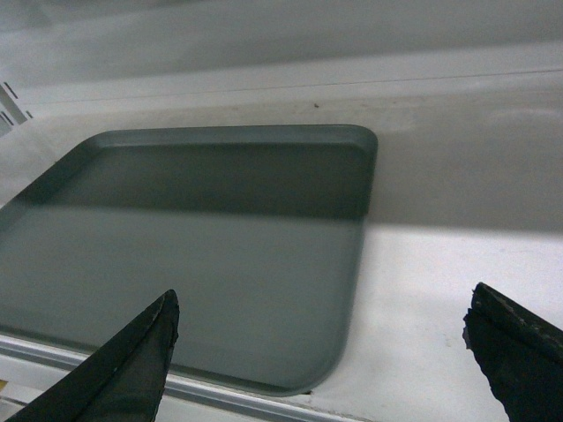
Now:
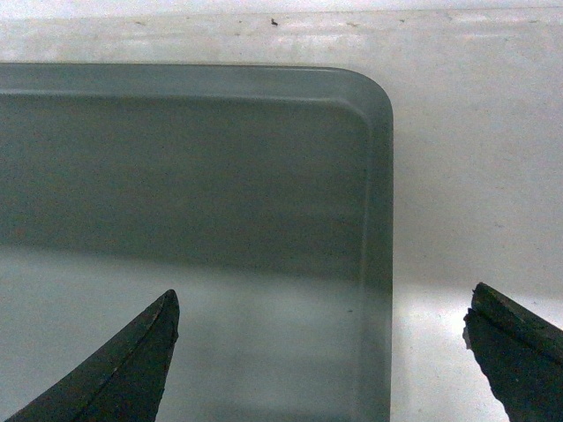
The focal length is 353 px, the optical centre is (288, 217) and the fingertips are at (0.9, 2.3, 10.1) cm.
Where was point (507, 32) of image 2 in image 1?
[457, 106]
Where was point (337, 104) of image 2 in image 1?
[348, 143]
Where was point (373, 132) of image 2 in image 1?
[367, 156]
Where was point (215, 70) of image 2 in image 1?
[282, 128]
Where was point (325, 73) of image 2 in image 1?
[344, 128]
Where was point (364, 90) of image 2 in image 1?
[364, 135]
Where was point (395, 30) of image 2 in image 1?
[389, 107]
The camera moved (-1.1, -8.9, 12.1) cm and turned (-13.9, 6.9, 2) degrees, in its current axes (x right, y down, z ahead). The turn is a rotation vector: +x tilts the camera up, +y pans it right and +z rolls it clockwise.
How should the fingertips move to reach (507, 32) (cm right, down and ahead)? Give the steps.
In image 1: (457, 106)
Lens distortion: small
With the camera's turn undone = (457, 106) rotated by (13.9, -6.9, -2) degrees = (417, 5)
Disparity in x = 417 − 507 = -90 px
Pixels from centre = 417 − 288 = 129 px
Depth = (focal length × move right − pixels from centre × move ahead) / disparity = (353 × (-1.1) − 129 × 12.1) / (-90) = (-388.3 − 1560.9) / (-90) = -1949.2 / (-90) = 21.7 cm
Right of the camera ≈ 13.6 cm
Down from the camera ≈ -11.5 cm
From the fingertips = (right, down, depth) − fingertips = (13.6, -11.5, 21.7) − (0.9, 2.3, 10.1) = (12.7, -13.8, 11.6) cm
Would closing now pinch that exact spot? no
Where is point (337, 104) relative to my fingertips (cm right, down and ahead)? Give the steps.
In image 1: (348, 143)
Lens distortion: small
With the camera's turn undone = (348, 143) rotated by (13.9, -6.9, -2) degrees = (304, 47)
Disparity in y = 47 − 104 = -57 px
Pixels from centre = 47 − 217 = -170 px
Depth = (focal length × move down − pixels from centre × move ahead) / disparity = (353 × (-8.9) − (-170) × 12.1) / (-57) = (-3141.7 − (-2057)) / (-57) = -1084.7 / (-57) = 19.0 cm
Right of the camera = (x − centre x) × depth / focal length = (337 − 288) × 19.0 / 353 = 2.6 cm
Down from the camera = (y − centre y) × depth / focal length = (104 − 217) × 19.0 / 353 = -6.1 cm
From the fingertips = (right, down, depth) − fingertips = (2.6, -6.1, 19.0) − (0.9, 2.3, 10.1) = (1.7, -8.4, 8.9) cm
Would closing now pinch that exact spot? no
